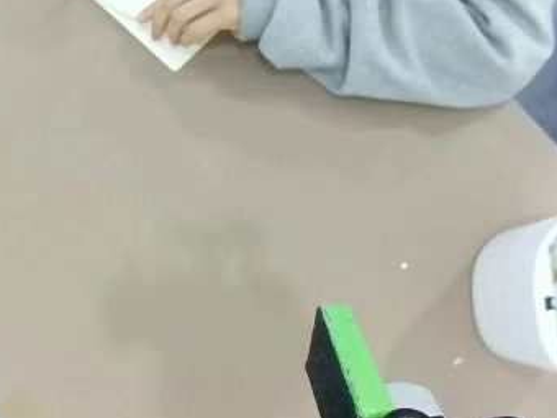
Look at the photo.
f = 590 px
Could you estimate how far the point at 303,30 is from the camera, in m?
0.518 m.
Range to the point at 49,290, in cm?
53.6 cm.
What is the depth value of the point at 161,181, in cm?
55.7 cm.
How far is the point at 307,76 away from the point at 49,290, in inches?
12.9 in.
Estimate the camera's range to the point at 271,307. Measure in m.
0.551 m.
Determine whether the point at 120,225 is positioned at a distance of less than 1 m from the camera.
Yes.
